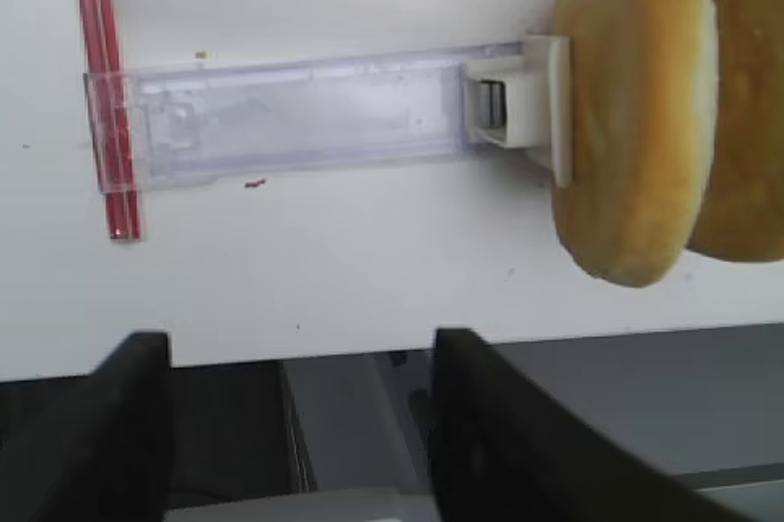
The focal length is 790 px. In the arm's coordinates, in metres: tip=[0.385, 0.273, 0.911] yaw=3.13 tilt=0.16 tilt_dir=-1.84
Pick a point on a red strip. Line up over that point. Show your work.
Red strip: pixel (106, 38)
Spot straight below the gripper: (278, 191)
Error right in the picture ≈ -0.055 m
Error up in the picture ≈ 0.050 m
Picture right, in the arm's axes = (cos(yaw), sin(yaw)) = (cos(3.13), sin(3.13)) = (-1.000, 0.012)
Picture up, in the arm's axes = (-sin(yaw), cos(yaw)) = (-0.012, -1.000)
Move = error right * picture right + error up * picture up = -0.055 * (-1.000, 0.012) + 0.050 * (-0.012, -1.000) = (0.054, -0.051) m
New position = tip + move = (0.385, 0.273) + (0.054, -0.051) = (0.439, 0.222) m
Distance to move = sqrt(0.054^2 + (-0.051)^2) = 0.074 m
Lined up before the move (within 0.02 m)? 0.074 >= 0.02, so no
